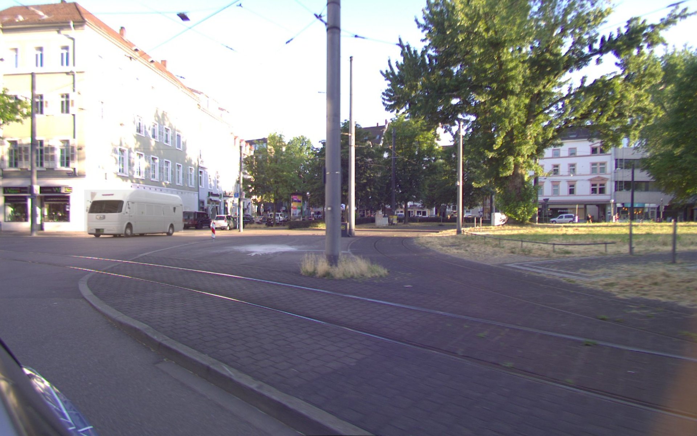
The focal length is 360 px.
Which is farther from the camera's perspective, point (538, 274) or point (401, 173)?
point (401, 173)

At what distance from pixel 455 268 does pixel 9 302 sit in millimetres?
10634

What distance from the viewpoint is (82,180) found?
30460mm

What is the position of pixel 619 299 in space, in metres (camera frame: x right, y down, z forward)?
(5.22, 1.52, 6.85)

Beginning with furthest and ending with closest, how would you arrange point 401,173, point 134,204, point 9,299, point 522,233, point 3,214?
1. point 401,173
2. point 134,204
3. point 3,214
4. point 522,233
5. point 9,299

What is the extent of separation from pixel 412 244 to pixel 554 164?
64.1 m

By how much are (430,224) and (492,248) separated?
108 feet

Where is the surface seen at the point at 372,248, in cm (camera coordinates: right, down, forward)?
(145, 153, 1798)

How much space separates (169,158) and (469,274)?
1660 inches

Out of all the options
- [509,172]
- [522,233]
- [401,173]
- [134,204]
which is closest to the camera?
[522,233]

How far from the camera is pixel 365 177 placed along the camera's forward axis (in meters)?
41.3

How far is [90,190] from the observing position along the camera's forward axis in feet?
102

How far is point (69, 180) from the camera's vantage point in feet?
100

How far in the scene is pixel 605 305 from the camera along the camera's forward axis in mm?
6596

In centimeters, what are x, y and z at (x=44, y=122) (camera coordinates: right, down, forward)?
(-2533, -774, 3067)

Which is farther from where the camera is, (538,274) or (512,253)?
(512,253)

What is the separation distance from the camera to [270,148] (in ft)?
147

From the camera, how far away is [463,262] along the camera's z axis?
12.2 meters

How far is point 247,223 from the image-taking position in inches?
1533

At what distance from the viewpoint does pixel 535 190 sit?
27.5 meters

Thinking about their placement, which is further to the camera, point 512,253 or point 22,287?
point 512,253

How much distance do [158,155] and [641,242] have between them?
43165 mm

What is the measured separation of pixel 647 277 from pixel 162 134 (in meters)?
45.0
